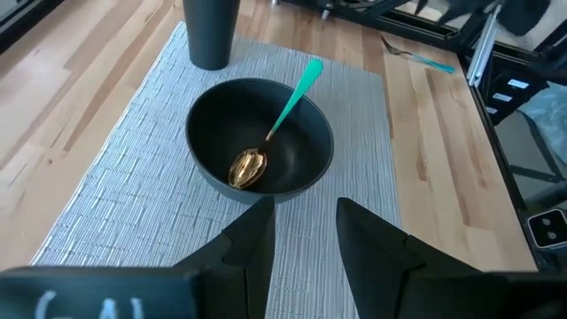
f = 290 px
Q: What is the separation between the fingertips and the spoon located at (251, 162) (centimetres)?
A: 21.9 cm
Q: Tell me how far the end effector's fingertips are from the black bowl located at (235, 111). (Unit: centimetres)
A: 26.1 cm
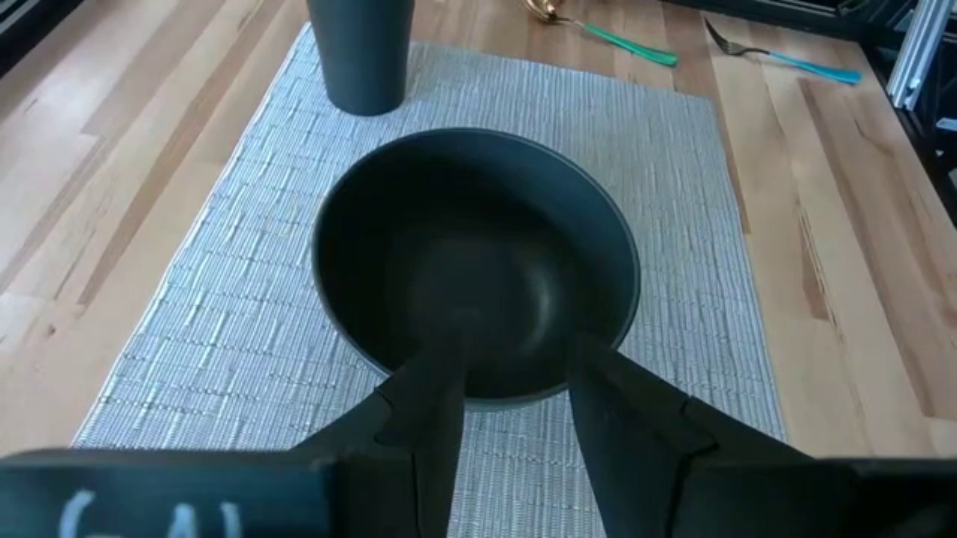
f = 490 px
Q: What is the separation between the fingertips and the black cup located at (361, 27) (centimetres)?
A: 27.3 cm
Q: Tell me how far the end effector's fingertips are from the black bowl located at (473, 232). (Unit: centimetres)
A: 19.2 cm
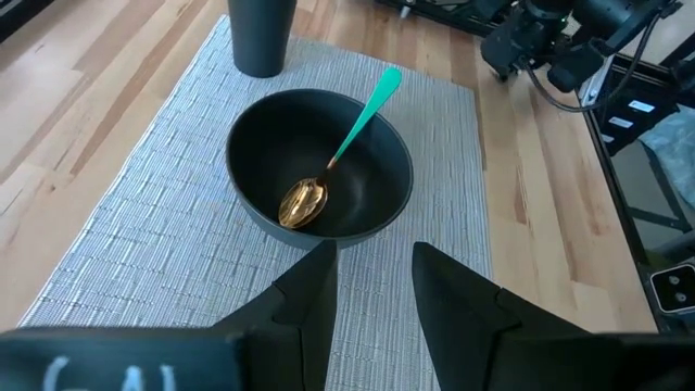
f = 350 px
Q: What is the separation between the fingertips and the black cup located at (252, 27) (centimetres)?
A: 34.2 cm
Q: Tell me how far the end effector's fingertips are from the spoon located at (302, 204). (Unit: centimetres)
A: 20.9 cm
